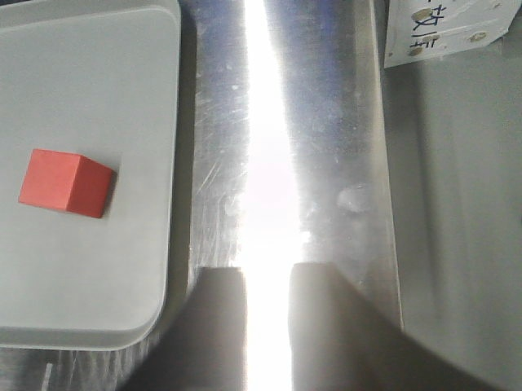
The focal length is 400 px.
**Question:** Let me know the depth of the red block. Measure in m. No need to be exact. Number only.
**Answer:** 0.25

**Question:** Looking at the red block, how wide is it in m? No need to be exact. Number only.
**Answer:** 0.03

